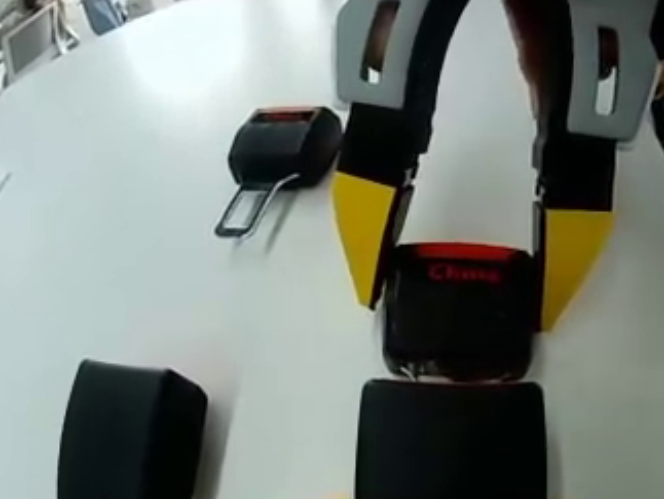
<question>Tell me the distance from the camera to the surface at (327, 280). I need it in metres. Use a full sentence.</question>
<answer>In this image, the depth of the surface at (327, 280) is roughly 0.185 m.</answer>
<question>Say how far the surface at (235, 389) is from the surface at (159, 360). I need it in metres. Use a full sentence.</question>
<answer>As the crow flies, the surface at (235, 389) to the surface at (159, 360) is 0.043 m.</answer>
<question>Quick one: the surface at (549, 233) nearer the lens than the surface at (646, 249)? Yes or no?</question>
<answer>Yes</answer>
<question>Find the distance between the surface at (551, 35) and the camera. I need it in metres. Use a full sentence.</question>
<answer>From the lens, the surface at (551, 35) is about 0.114 m away.</answer>
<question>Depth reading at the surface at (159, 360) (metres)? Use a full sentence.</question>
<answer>The surface at (159, 360) is at a depth of 0.177 m.</answer>
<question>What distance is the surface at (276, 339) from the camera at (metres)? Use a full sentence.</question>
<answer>The camera is separated from the surface at (276, 339) by 0.171 m.</answer>
